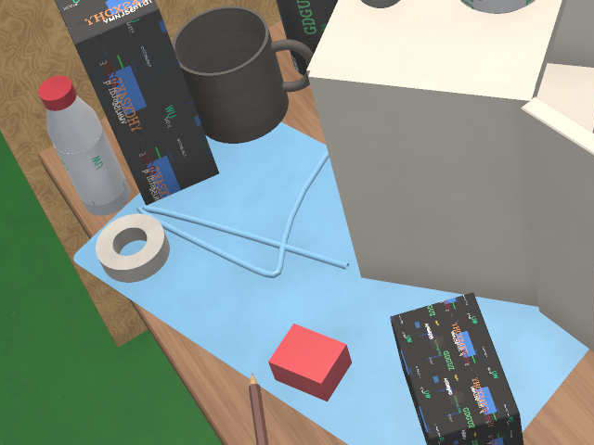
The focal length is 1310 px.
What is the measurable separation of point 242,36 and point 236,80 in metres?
0.089

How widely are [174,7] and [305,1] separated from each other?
1.363ft

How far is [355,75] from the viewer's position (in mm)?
927

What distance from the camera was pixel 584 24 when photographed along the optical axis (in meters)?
1.166

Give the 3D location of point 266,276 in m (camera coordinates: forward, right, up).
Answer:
(1.137, -0.026, -0.047)

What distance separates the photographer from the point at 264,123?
1240 millimetres

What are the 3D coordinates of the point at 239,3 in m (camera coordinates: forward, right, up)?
(1.627, -0.071, 0.272)

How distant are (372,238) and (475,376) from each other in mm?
169

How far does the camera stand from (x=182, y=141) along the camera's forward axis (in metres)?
1.182

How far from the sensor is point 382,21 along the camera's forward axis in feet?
3.141

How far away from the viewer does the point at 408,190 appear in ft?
3.288

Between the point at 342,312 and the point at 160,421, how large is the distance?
30.81 inches

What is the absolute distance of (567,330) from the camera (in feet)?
3.415

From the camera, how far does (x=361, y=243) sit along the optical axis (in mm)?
1080
